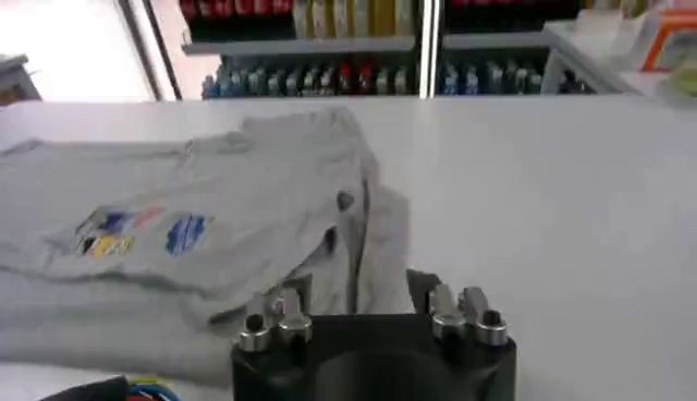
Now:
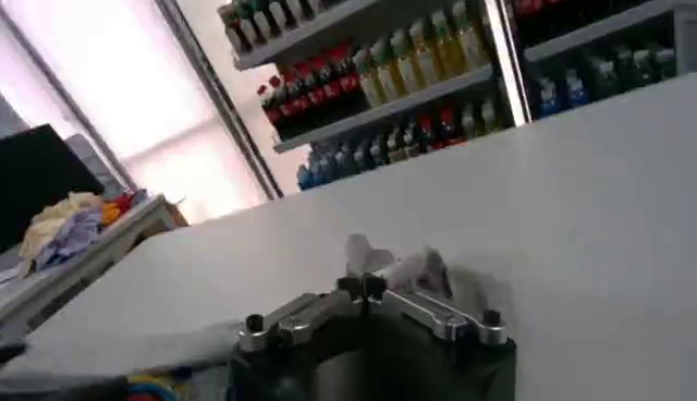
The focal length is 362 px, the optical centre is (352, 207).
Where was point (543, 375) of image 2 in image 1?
[417, 255]
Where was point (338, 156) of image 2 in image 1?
[251, 77]
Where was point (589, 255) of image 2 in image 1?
[458, 194]
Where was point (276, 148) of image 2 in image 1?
[184, 48]
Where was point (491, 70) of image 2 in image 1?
[413, 42]
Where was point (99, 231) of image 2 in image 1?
out of view
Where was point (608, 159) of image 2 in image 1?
[484, 138]
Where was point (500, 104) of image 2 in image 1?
[412, 76]
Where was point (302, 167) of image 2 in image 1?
[209, 77]
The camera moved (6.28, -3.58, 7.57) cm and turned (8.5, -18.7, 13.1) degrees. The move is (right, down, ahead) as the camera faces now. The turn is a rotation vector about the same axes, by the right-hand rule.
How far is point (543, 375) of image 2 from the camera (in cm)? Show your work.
Same point in image 1: (417, 255)
Lens distortion: small
Corrected for the turn = (417, 255) rotated by (-8.5, 18.7, -13.1) degrees = (573, 287)
Parallax in y = 287 − 375 = -88 px
Pixels from centre = 287 − 207 = 80 px
Depth = (focal length × move down − pixels from centre × move ahead) / parallax = (362 × (-3.58) − 80 × 7.57) / (-88) = (-1295.96 − 605.6) / (-88) = -1901.56 / (-88) = 21.6 cm
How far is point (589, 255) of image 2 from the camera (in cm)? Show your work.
Same point in image 1: (458, 194)
Lens distortion: small
Corrected for the turn = (458, 194) rotated by (-8.5, 18.7, -13.1) degrees = (604, 207)
Parallax in y = 207 − 255 = -48 px
Pixels from centre = 207 − 207 = 0 px
Depth = (focal length × move down − pixels from centre × move ahead) / parallax = (362 × (-3.58) − 0 × 7.57) / (-48) = (-1295.96 − 0) / (-48) = -1295.96 / (-48) = 27.0 cm
